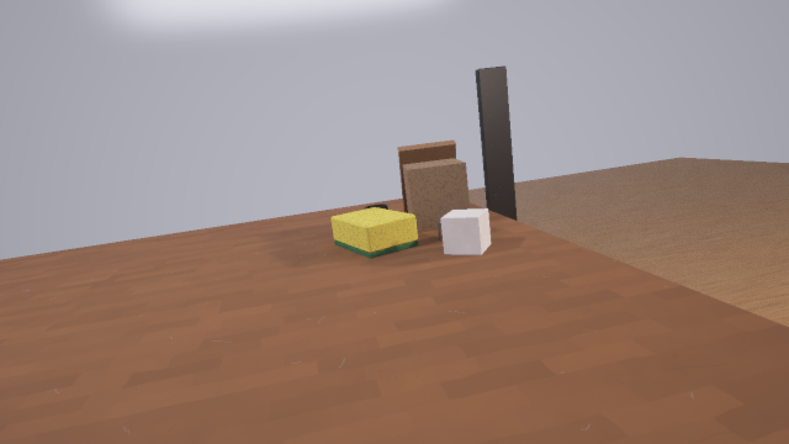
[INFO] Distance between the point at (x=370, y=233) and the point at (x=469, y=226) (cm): 11.1
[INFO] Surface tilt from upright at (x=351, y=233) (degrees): 0
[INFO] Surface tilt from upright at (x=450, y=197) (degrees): 0
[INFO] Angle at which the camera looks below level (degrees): 12
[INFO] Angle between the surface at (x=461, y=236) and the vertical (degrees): 0
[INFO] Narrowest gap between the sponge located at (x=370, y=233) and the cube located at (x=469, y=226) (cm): 4.5
